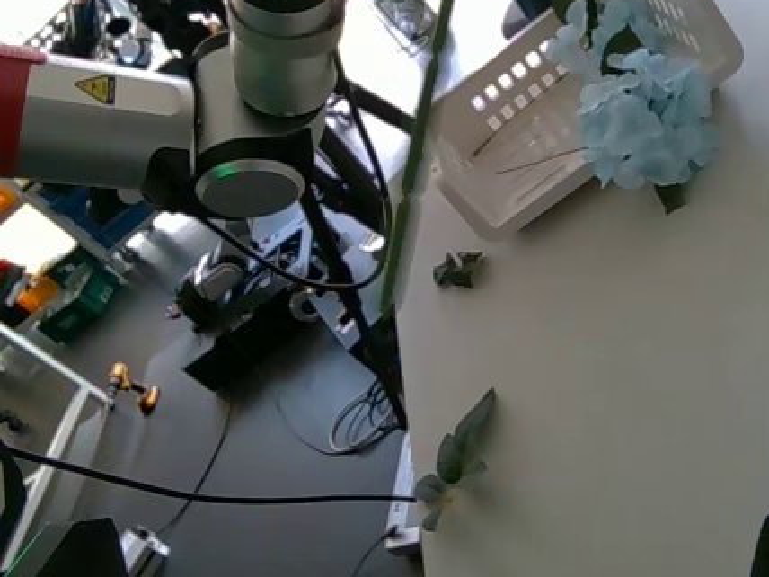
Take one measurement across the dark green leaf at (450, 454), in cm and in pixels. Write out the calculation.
Actual span ≈ 4.5 cm
Opposite edges: (450, 434), (450, 482)
Span in pixels = 482 − 434 = 48 px
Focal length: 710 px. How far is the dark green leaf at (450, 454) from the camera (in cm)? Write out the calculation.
Distance from the camera = focal length × actual span / span in pixels = 710 × 4.5 / 48 = 66.6 cm
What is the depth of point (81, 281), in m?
4.496
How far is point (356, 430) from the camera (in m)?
2.027
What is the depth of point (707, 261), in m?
0.643
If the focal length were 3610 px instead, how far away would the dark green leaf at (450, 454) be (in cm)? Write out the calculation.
Distance from the camera = focal length × actual span / span in pixels = 3610 × 4.5 / 48 = 338.4 cm
